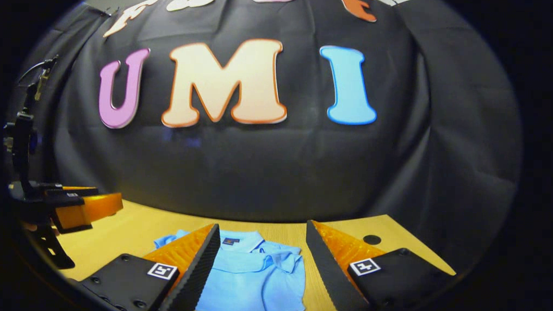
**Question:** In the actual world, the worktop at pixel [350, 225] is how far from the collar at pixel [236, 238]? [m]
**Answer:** 0.341m.

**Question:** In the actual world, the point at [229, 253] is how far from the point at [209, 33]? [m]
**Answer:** 0.737m.

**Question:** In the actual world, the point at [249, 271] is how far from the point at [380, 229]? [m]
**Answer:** 0.395m.

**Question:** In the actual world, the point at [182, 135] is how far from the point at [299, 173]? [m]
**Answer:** 0.354m.

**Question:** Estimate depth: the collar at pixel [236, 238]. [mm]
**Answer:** 404mm.

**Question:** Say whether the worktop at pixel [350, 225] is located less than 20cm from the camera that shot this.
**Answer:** No.

